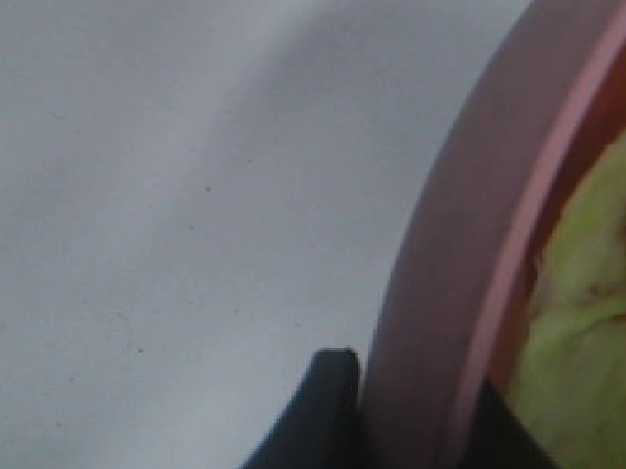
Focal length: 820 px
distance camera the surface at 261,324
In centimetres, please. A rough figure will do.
Somewhere near 31 centimetres.
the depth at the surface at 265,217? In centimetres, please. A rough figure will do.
The depth is 29 centimetres.
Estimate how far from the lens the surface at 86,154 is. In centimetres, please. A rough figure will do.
Around 25 centimetres.
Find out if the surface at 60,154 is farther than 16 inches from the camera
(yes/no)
no
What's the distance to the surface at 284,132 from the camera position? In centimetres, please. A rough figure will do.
Close to 29 centimetres.
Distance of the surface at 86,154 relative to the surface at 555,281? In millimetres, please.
Approximately 178 millimetres.
